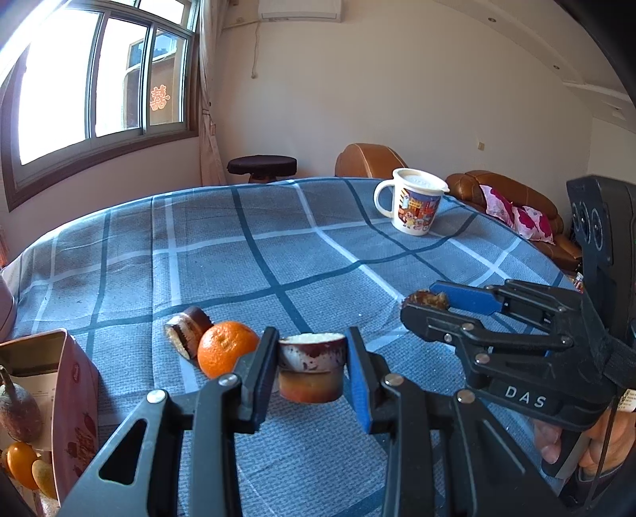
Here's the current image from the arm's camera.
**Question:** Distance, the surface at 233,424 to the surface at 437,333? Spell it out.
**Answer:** One hundred fourteen millimetres.

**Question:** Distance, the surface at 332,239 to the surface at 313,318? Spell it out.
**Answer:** One hundred fifty-five millimetres.

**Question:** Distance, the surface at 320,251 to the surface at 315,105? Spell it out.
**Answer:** Two thousand two hundred sixty-nine millimetres.

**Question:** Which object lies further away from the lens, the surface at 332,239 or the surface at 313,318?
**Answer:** The surface at 332,239.

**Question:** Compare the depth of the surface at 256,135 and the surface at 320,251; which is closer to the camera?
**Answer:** The surface at 320,251.

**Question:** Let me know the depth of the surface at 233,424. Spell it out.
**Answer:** Sixty-five millimetres.

